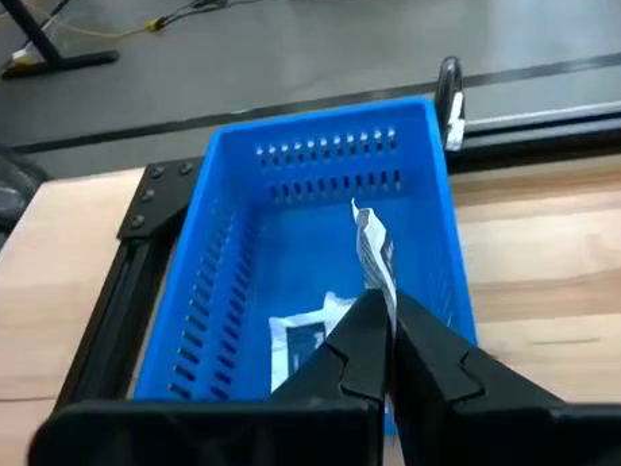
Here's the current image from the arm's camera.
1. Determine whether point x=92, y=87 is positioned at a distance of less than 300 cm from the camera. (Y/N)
Y.
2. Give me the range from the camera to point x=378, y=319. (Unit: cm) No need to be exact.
9 cm.
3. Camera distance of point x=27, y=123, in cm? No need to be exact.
217 cm.
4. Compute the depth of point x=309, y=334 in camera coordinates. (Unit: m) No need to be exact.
0.20 m.
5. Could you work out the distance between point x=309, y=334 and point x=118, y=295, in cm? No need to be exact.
11 cm.
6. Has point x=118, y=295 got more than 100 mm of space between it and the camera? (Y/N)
Y.
